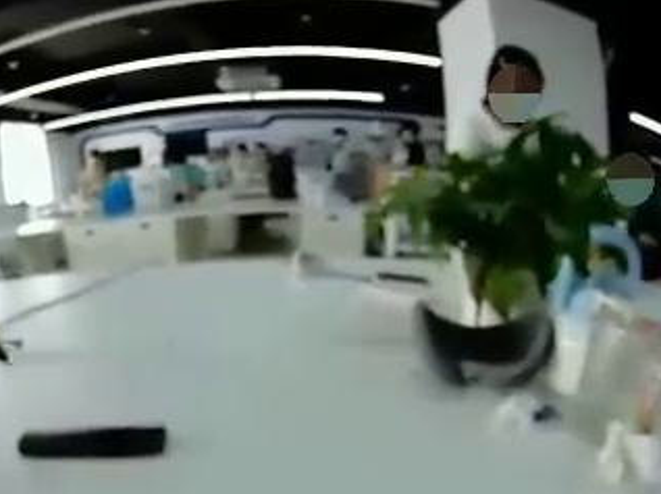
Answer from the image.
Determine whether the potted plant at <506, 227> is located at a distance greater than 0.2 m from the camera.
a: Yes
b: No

a: Yes

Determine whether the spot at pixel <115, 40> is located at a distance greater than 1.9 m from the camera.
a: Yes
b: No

a: Yes

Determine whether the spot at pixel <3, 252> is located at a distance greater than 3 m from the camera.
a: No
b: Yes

a: No

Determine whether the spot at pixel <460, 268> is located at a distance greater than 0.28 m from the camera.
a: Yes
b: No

a: Yes

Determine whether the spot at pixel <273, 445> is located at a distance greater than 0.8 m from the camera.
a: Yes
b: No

b: No

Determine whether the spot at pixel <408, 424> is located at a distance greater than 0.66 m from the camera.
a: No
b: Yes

a: No

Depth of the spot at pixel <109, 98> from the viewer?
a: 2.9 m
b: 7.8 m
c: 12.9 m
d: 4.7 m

d: 4.7 m

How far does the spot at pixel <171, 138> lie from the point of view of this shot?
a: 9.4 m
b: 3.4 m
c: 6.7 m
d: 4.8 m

d: 4.8 m

